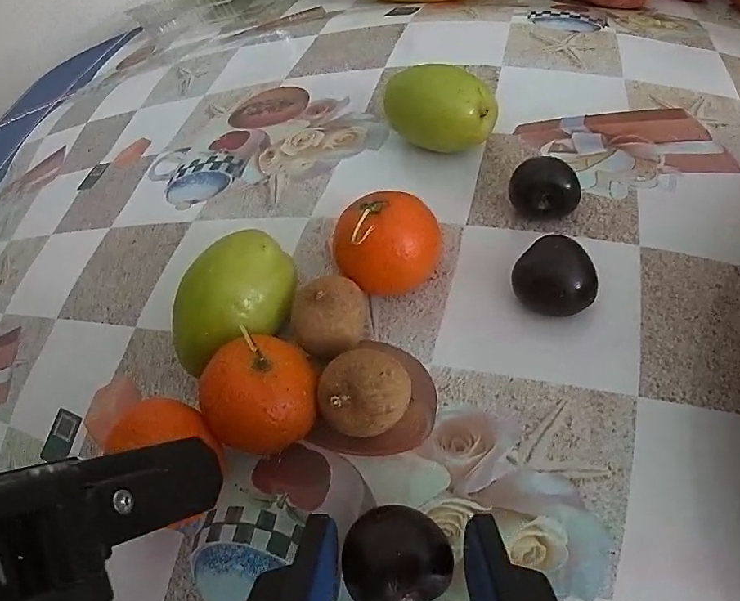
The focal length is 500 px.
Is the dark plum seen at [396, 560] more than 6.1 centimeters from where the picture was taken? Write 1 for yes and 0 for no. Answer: 1
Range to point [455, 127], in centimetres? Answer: 19.3
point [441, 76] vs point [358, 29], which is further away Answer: point [358, 29]
